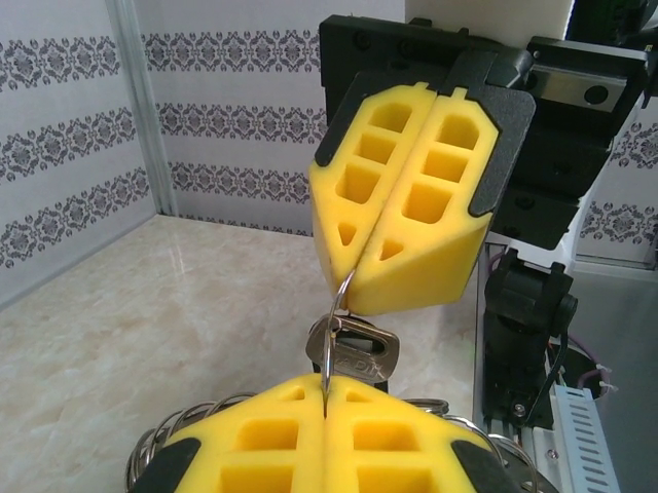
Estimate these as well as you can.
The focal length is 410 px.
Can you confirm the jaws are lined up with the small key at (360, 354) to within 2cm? Yes.
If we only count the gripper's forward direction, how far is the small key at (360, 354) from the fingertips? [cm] 2cm.
